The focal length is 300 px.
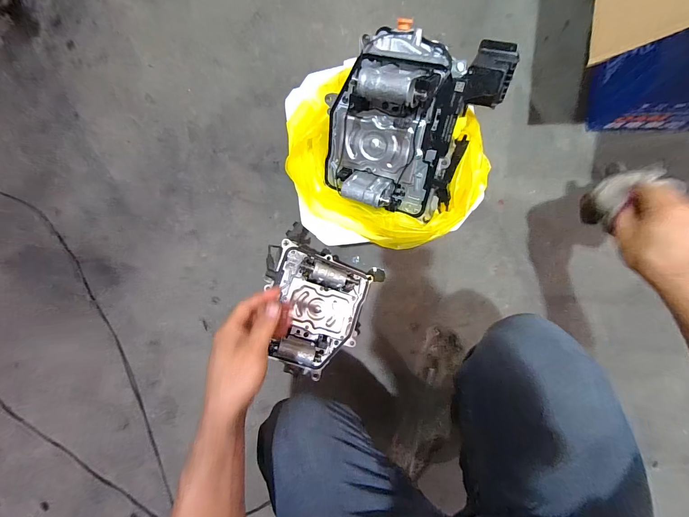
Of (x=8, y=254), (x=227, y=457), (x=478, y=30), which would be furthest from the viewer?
(x=8, y=254)

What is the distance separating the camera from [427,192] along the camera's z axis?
469 millimetres

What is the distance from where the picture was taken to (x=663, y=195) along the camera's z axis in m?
0.347

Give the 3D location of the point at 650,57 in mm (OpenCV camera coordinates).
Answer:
(494, -323, 486)

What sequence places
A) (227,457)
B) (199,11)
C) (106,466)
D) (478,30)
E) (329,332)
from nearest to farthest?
1. (227,457)
2. (329,332)
3. (478,30)
4. (199,11)
5. (106,466)

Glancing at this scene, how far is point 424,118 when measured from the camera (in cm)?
40.9

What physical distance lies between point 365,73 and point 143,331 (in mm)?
858

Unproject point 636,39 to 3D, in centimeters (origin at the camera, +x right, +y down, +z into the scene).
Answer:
(38.1, -28.6, 39.3)

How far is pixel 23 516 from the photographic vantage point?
94.7 centimetres

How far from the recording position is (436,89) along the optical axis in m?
0.381

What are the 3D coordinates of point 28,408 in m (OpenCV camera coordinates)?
(-0.996, 0.474, 0.950)

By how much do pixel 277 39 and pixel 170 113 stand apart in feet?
1.126

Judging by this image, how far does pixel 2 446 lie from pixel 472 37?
177.9cm

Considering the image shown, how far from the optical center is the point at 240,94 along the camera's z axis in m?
0.770

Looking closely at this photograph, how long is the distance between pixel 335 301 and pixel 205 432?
340 millimetres

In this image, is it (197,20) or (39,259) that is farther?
(39,259)

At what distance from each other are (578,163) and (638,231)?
0.371 metres

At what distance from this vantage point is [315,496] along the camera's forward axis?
1.239 feet

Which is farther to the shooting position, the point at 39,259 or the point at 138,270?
the point at 39,259

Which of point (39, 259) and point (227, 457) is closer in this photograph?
point (227, 457)

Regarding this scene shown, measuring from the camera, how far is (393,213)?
48.7 centimetres

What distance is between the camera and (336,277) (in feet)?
1.861

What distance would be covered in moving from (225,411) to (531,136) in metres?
0.763
